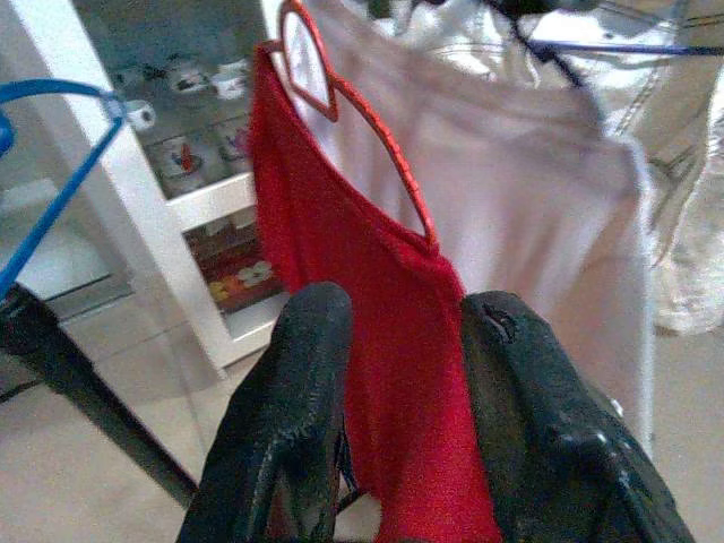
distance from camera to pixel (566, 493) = 2.4 inches
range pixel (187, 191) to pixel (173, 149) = 3.2 inches
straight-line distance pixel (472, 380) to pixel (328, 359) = 1.2 inches
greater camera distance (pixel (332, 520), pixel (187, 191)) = pixel (187, 191)
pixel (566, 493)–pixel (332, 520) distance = 1.6 inches
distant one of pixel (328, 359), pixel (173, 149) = pixel (173, 149)
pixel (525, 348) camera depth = 2.8 inches
